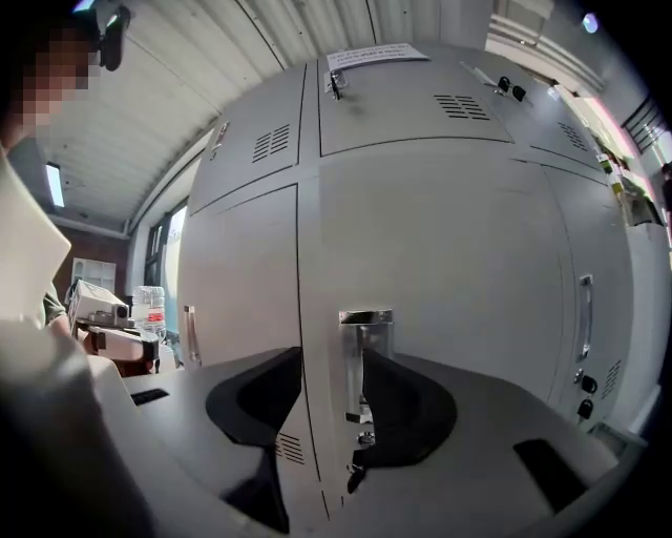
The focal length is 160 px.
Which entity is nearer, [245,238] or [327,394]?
[327,394]

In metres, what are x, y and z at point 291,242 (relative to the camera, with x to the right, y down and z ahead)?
(-0.046, -0.030, 0.169)

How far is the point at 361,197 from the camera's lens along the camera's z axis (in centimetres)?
15.1

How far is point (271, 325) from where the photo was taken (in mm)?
165

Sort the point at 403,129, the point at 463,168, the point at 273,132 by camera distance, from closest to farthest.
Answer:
the point at 463,168 < the point at 403,129 < the point at 273,132

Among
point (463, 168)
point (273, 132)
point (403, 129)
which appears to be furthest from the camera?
point (273, 132)

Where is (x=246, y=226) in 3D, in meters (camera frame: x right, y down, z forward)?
(-0.116, -0.058, 0.194)

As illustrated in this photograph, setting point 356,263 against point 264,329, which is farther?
point 264,329

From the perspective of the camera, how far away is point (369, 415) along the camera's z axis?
0.121 meters

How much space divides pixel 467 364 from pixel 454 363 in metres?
0.014

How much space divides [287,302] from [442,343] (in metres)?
0.153

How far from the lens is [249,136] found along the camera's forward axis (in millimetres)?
230

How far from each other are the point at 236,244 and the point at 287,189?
9.9 centimetres

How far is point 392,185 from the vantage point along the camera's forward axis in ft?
0.467

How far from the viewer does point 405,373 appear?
0.198 ft

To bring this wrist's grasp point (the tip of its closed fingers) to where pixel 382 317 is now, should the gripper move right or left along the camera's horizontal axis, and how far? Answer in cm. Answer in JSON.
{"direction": "right", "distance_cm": 5.0}

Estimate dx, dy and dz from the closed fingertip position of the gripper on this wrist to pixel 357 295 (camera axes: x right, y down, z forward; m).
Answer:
(0.029, -0.030, 0.034)

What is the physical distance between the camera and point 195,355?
20.7 centimetres

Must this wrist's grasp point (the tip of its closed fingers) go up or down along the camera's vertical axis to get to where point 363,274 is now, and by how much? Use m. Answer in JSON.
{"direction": "up", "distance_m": 0.048}

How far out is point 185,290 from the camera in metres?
0.231

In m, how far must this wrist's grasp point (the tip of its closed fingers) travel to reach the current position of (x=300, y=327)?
0.056

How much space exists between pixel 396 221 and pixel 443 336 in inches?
4.37

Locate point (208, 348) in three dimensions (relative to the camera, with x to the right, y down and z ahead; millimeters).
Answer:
(-196, 124, 197)

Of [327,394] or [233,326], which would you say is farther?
[233,326]

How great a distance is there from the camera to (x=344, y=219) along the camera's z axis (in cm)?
15.3

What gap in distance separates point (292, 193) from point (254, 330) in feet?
0.556

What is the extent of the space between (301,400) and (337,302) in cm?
12.1
